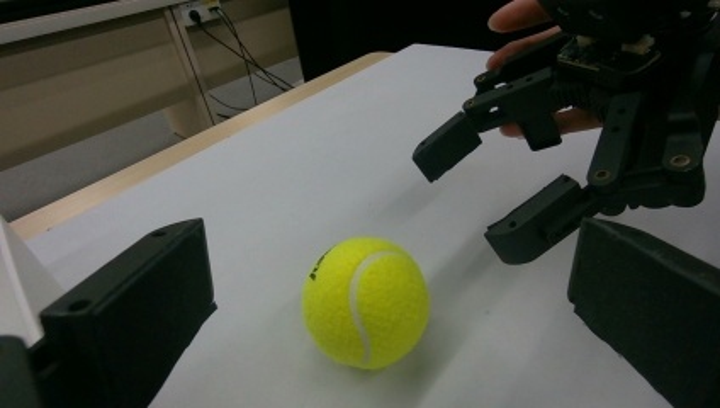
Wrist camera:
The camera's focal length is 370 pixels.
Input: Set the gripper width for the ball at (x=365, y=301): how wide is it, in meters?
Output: 0.064 meters
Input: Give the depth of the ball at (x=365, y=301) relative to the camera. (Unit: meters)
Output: 0.169 meters
